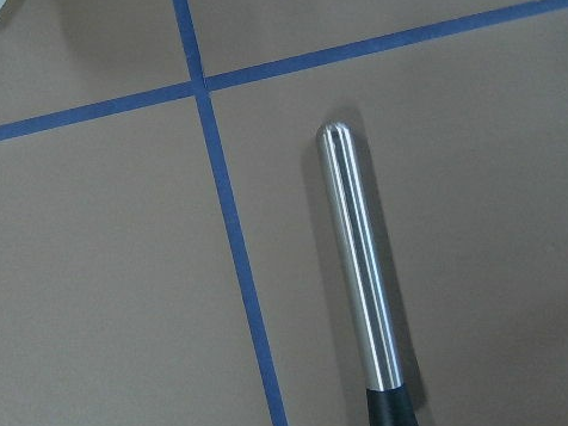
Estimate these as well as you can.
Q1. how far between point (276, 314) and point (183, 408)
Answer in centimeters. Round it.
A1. 9

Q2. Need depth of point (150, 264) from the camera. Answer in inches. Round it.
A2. 15

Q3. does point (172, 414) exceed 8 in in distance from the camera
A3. Yes

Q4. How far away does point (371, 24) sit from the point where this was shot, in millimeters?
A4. 369

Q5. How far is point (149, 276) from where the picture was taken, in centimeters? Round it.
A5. 37

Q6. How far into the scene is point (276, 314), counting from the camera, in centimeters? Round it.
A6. 38

